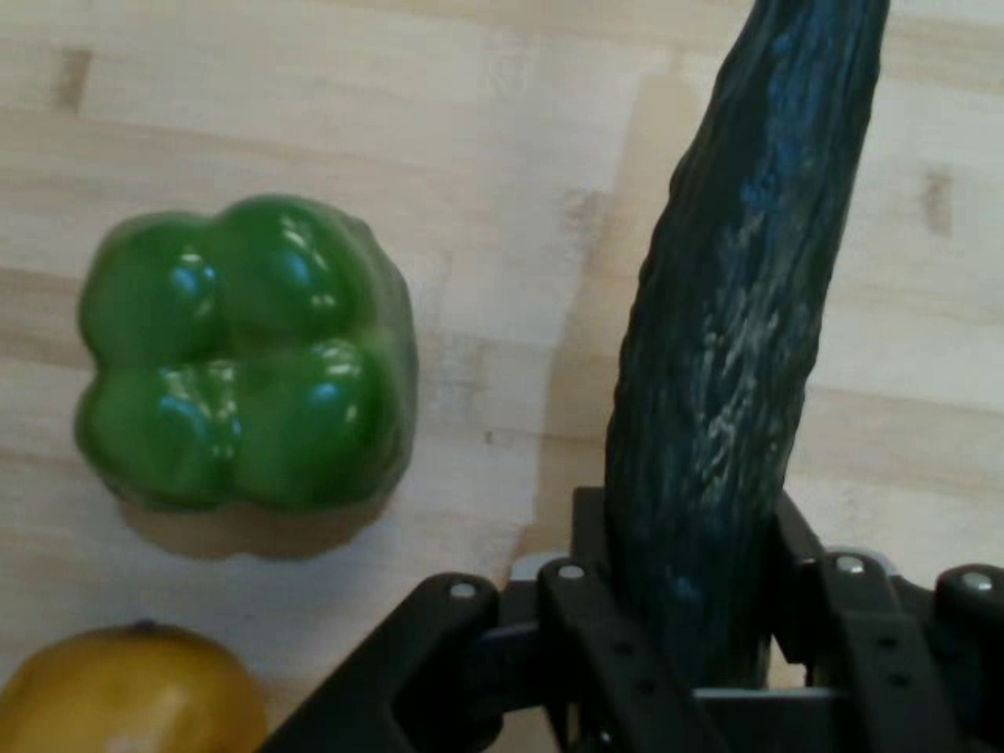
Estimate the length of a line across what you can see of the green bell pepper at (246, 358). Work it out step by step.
True size ≈ 5.6 cm
Edges: (245, 500), (249, 197)
Size in the image = √((249 − 245)² + (500 − 197)²) = 303 px
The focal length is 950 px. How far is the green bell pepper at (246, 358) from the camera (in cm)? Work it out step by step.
Depth = focal length × true size ÷ size in the image = 950 × 5.6 ÷ 303 = 17.6 cm
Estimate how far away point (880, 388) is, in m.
0.251
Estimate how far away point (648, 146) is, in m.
0.269
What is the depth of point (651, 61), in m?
0.278
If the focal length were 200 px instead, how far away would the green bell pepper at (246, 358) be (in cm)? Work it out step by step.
Depth = focal length × true size ÷ size in the image = 200 × 5.6 ÷ 303 = 3.7 cm
